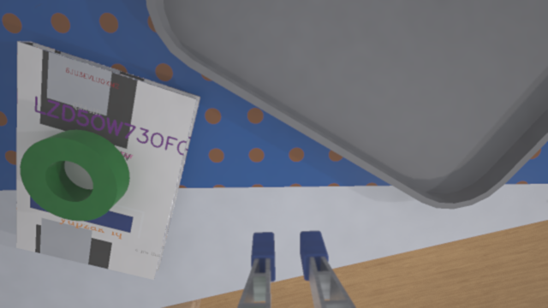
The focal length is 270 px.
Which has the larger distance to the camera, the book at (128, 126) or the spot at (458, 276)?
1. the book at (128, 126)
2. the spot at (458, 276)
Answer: 2. the spot at (458, 276)
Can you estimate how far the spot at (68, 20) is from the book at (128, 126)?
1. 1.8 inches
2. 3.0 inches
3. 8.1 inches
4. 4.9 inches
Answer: 2. 3.0 inches
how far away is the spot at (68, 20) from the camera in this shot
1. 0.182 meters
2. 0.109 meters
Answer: 1. 0.182 meters
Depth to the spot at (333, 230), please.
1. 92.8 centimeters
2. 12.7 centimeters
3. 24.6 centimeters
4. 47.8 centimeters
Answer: 3. 24.6 centimeters
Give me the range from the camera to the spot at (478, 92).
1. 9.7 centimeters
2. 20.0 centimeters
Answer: 2. 20.0 centimeters
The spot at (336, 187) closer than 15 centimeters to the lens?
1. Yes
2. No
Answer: 2. No
